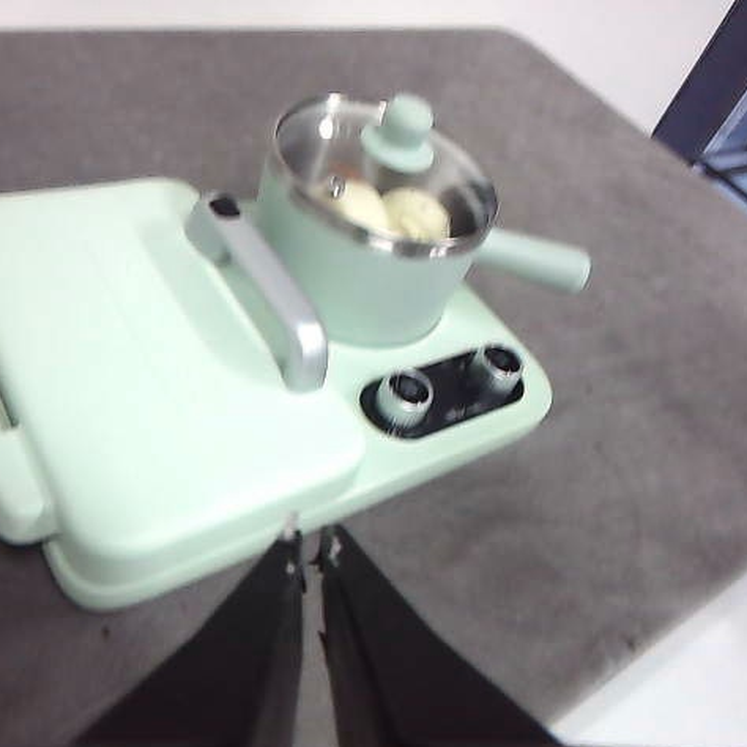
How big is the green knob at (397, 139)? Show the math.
Physical size ≈ 4.8 cm
Endpoints: (397, 95), (397, 170)
Size in pixels = 170 - 95 = 75 px
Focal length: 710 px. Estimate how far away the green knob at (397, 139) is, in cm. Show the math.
Depth = focal length * physical size / size in pixels = 710 * 4.8 / 75 = 45.4 cm
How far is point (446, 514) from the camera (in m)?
0.48
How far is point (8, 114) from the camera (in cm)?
64.2
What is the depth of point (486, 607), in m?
0.45
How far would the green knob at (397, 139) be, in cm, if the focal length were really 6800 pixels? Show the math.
Depth = focal length * physical size / size in pixels = 6800 * 4.8 / 75 = 435.2 cm
